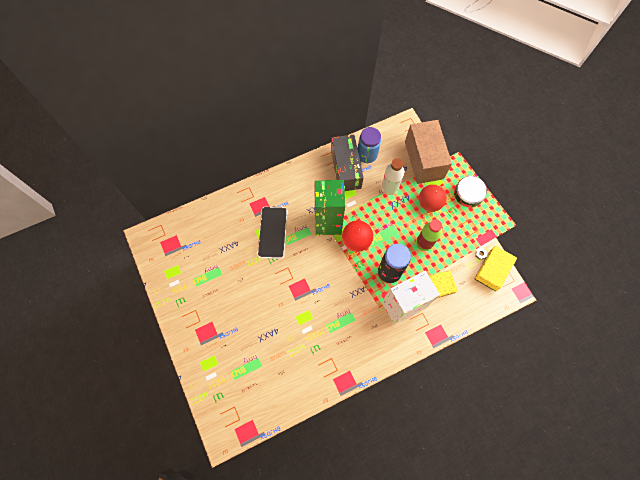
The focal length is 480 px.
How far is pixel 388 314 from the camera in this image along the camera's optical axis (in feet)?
4.091

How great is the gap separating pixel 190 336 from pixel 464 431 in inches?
45.98

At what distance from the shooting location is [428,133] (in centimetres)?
132.3

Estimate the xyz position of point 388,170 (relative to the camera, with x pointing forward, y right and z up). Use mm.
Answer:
(1265, 180, 183)

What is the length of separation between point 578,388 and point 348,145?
4.498 feet

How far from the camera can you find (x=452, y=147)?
7.335 feet

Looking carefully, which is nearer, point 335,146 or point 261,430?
point 261,430

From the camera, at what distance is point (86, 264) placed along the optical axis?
2.039 m

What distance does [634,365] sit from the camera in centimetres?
191.1

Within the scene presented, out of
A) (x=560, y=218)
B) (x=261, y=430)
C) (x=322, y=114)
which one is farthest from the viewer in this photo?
(x=560, y=218)

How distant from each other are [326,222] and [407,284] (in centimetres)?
26.5

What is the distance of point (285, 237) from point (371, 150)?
1.104 ft

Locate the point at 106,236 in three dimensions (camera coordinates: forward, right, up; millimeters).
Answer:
(2081, -925, 15)

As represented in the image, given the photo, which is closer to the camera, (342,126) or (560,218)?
(342,126)

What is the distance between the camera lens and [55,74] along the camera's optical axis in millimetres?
1075

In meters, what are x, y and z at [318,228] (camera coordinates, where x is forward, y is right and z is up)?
(1.270, -0.004, 0.030)

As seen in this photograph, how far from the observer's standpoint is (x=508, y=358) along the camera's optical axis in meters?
1.917

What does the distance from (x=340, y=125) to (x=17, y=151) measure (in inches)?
59.83

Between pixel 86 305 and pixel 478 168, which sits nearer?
pixel 86 305

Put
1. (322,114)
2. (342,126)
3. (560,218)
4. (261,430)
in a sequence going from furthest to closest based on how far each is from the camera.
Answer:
(560,218), (342,126), (322,114), (261,430)

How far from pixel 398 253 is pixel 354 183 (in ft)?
0.906

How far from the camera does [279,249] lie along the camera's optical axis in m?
1.299

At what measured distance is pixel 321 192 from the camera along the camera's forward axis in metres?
1.150
